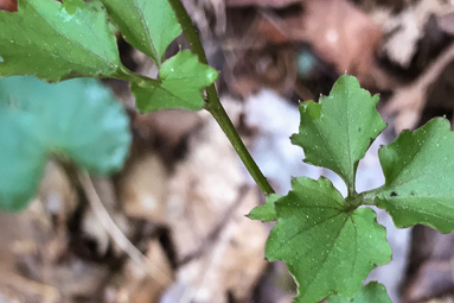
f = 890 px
Input: Find the distance between the dead leaf seen at column 338, row 33 and the dry brown leaf seen at column 213, row 225. Answer in metres. No need to be exact. Format: JSON
Output: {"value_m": 0.06}
